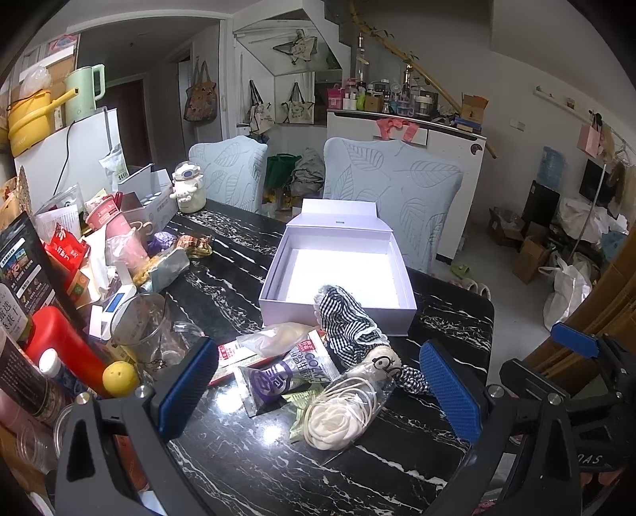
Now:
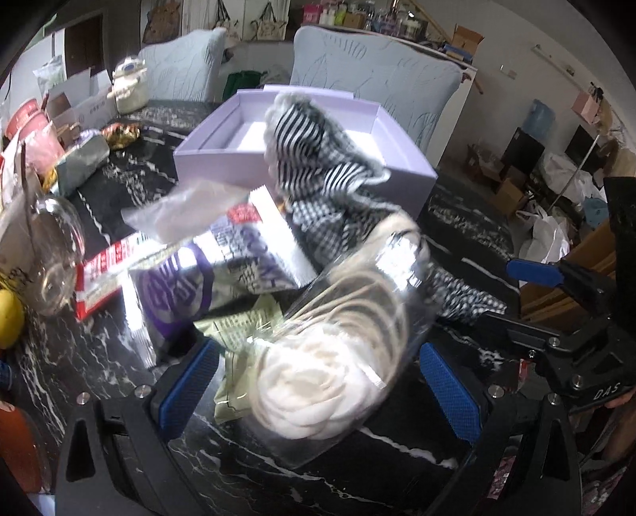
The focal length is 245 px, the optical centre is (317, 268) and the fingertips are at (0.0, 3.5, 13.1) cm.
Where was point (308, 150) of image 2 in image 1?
[336, 315]
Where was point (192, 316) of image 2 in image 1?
[281, 392]
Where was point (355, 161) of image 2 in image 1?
[359, 320]
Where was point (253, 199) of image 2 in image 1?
[310, 337]
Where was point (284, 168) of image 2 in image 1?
[324, 322]
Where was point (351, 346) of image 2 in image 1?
[351, 408]
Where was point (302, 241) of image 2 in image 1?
[334, 358]
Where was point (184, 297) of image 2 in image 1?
[278, 385]
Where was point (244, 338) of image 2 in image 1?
[306, 402]
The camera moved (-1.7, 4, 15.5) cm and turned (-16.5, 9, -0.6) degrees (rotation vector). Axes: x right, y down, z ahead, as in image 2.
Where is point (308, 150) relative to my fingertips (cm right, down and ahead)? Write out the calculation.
Match in image 1: (336, 315)
Lens distortion: too large to triangulate
Estimated depth: about 12.6 cm
Right of the camera: about -0.5 cm
Down from the camera: about -6.7 cm
Offset = (right, down, depth) - fingertips = (-0.5, -6.7, 12.6) - (0.0, 3.5, 13.1) = (-0.5, -10.2, -0.5) cm
If I closed now, would that point be between the fingertips? no
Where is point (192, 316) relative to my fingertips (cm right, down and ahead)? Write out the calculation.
Match in image 1: (281, 392)
Lens distortion: too large to triangulate
Estimated depth: about 11.9 cm
Right of the camera: about -6.7 cm
Down from the camera: about 2.6 cm
Offset = (right, down, depth) - fingertips = (-6.7, 2.6, 11.9) - (0.0, 3.5, 13.1) = (-6.7, -0.9, -1.2) cm
If I closed now, would that point be between the fingertips? no
